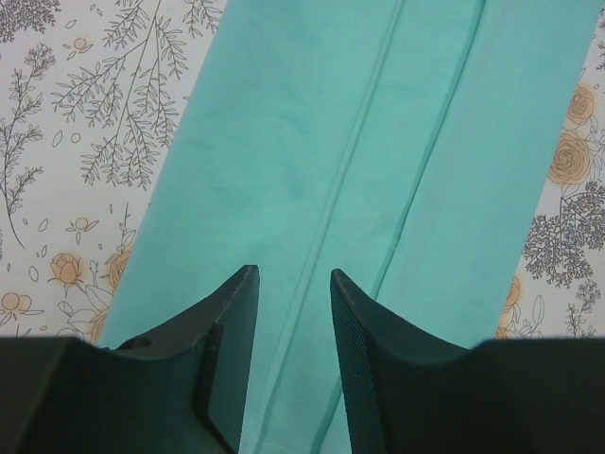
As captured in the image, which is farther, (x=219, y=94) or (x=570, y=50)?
(x=570, y=50)

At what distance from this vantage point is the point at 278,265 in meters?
0.242

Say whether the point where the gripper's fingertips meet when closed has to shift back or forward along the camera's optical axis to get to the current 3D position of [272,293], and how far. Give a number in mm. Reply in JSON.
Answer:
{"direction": "forward", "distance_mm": 91}

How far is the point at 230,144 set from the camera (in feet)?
0.797

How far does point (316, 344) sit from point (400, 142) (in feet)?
0.482

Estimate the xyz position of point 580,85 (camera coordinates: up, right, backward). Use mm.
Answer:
(105, 207, -266)

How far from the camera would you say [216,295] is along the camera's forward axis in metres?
0.109

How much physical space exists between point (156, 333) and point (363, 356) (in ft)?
0.147

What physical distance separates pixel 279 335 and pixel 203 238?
0.079 meters

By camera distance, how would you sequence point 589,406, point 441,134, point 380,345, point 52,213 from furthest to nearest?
1. point 441,134
2. point 52,213
3. point 380,345
4. point 589,406

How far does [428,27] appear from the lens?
25.8 cm

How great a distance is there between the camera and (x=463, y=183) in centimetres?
25.4

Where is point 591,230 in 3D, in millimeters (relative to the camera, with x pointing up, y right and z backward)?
(0, 211, -261)

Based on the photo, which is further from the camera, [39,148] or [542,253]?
[542,253]

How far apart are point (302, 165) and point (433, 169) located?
90 mm

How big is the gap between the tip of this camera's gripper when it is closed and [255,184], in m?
0.108

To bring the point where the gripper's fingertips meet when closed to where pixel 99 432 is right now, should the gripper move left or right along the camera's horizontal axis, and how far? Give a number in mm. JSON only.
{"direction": "left", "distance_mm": 20}

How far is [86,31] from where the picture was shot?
238 millimetres

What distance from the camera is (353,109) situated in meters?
0.251

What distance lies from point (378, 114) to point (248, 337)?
7.26 inches

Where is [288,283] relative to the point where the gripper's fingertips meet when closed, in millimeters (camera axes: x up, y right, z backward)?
(-16, -3, -92)

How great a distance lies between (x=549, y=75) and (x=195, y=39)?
251 mm

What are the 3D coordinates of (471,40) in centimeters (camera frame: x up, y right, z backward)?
(13.5, 12.5, -26.0)

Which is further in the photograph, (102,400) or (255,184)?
(255,184)

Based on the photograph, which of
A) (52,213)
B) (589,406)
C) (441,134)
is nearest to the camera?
(589,406)

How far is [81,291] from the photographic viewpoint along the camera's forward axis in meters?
0.231

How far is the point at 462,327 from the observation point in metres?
0.250
